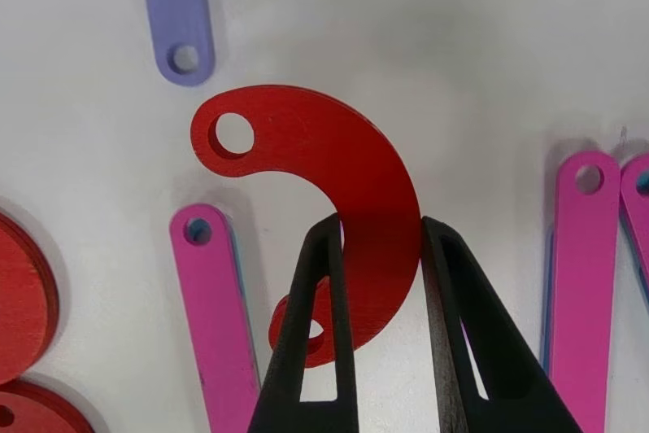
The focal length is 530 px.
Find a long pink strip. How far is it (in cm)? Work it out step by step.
Pixel: (587, 210)
Opposite edges: (549, 300), (611, 303)
Size in the image = √((611 - 549)² + (303 - 300)²) = 62 px
Physical size ≈ 2.1 cm
Distance from the camera = focal length · physical size / size in the image = 530 · 2.1 / 62 = 18.0 cm
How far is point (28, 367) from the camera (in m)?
0.20
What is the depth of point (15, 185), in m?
0.19
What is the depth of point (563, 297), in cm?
17.9
